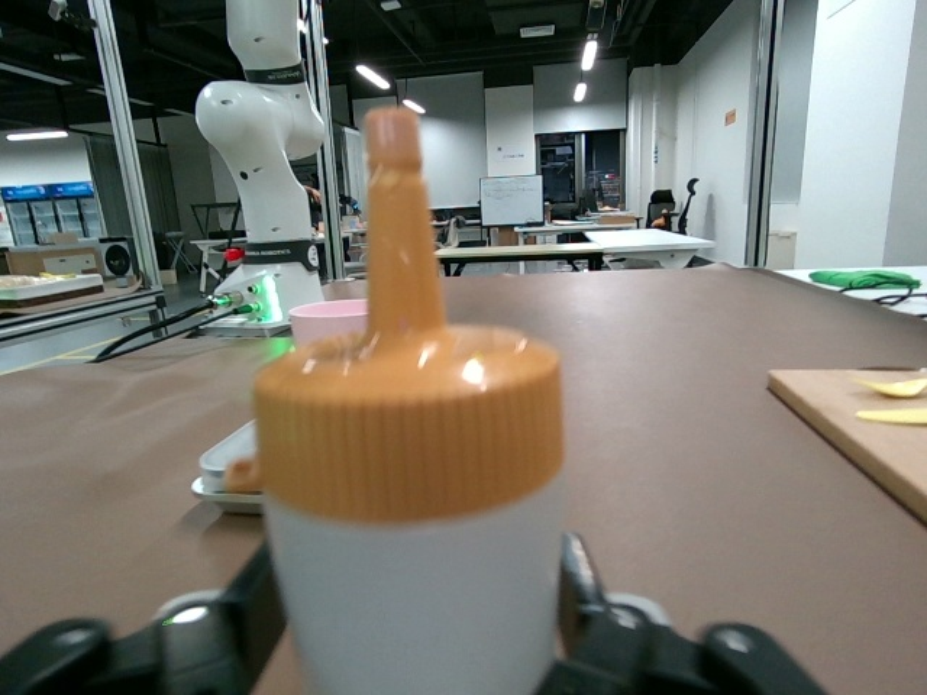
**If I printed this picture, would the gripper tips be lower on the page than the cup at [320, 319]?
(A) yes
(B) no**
A

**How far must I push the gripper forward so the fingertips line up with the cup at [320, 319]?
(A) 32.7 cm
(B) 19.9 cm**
B

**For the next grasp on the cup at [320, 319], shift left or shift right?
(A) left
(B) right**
A

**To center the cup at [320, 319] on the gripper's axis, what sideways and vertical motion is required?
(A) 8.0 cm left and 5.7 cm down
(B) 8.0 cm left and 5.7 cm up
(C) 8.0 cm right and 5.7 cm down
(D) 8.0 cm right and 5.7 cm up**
B

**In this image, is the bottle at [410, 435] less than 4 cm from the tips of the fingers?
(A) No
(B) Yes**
A

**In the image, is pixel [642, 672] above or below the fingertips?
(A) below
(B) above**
A

